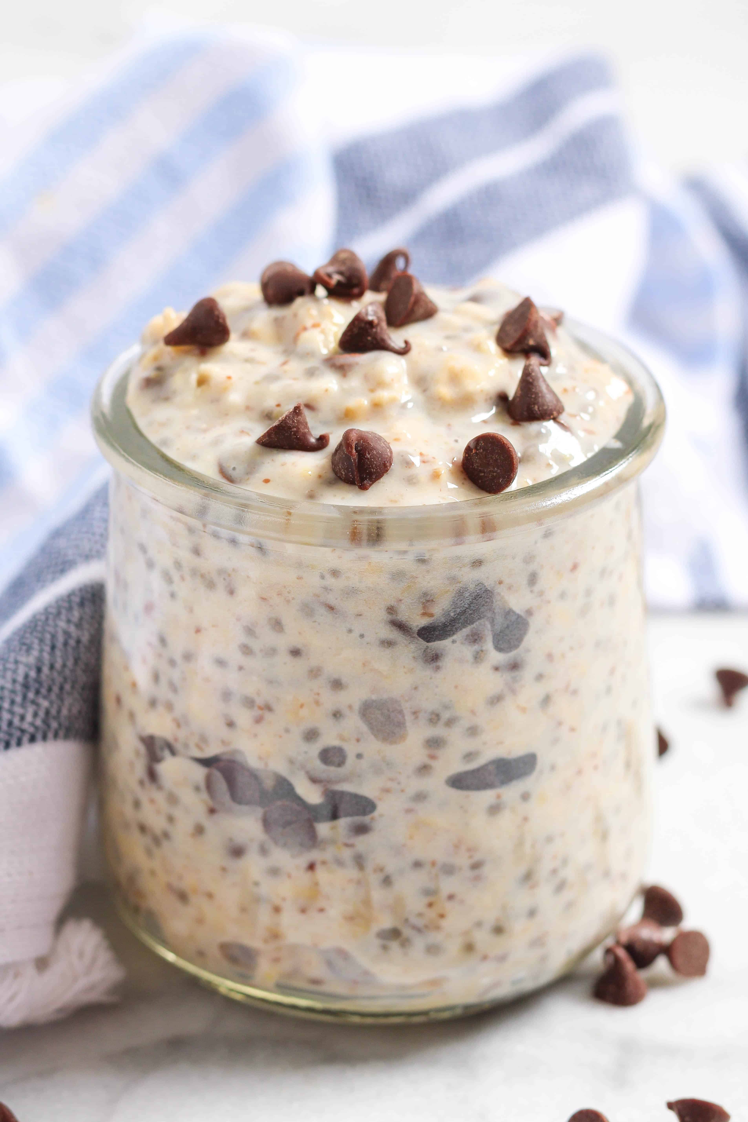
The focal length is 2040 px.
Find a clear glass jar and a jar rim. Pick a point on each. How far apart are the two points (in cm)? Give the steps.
Clear glass jar: pixel (374, 727), depth ≈ 26.7 cm
Jar rim: pixel (383, 519), depth ≈ 25.5 cm
Offset across the image ≈ 2.7 cm
Depth offset = 26.7 − 25.5 = 1.2 cm
Distance = √(offset across the image² + depth offset²) = √(2.7² + 1.2²) = 3.0 cm
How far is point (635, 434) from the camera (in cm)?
28.0
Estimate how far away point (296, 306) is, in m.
0.293
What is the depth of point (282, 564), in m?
0.262
